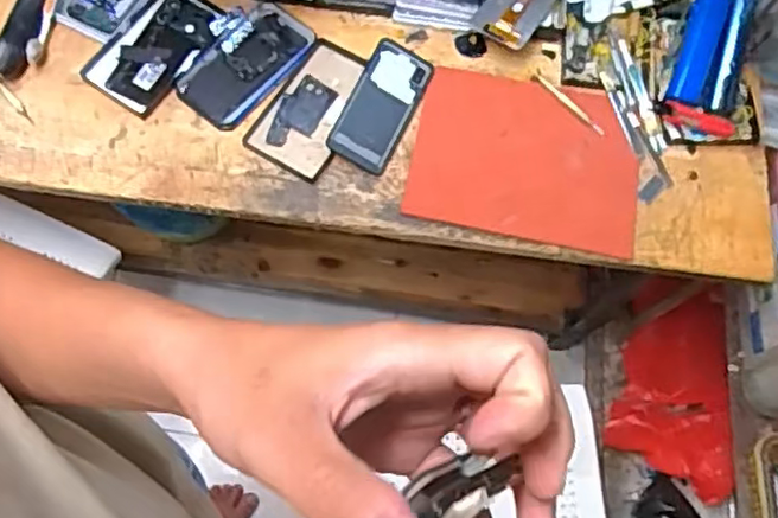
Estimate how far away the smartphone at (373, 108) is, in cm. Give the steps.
Edge pixels: (412, 52), (352, 164)
Actual span across the view ≈ 15.3 cm
Span in the image = sqrt((412 - 352)^2 + (164 - 52)^2) = 127 px
Focal length ≈ 750 px
Distance from the camera = focal length * actual span / span in the image = 750 * 15.3 / 127 = 90.4 cm
